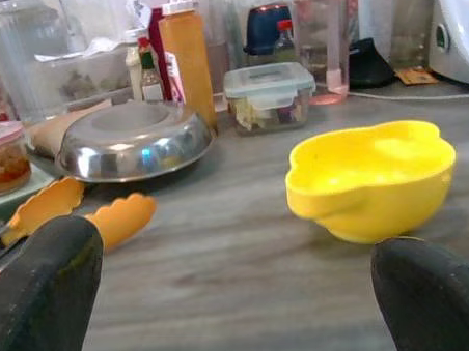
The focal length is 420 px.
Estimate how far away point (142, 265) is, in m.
0.309
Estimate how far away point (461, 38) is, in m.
0.495
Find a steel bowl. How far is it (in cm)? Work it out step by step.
Pixel: (133, 140)
Opposite edges: (56, 160), (205, 123)
Size in pixels = sqrt((205 - 56)**2 + (160 - 123)**2) = 154 px
True size ~ 16.7 cm
Distance from the camera = focal length * true size / size in pixels = 420 * 16.7 / 154 = 45.5 cm
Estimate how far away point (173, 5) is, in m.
0.487
